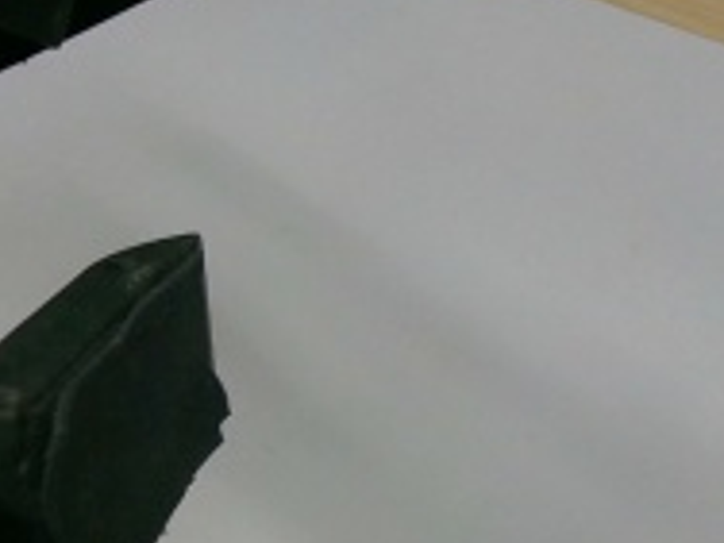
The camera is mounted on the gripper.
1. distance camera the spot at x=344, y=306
0.339 meters.
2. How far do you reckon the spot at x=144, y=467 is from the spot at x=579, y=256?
0.273 meters.
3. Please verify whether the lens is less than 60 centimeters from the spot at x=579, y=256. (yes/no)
Yes.
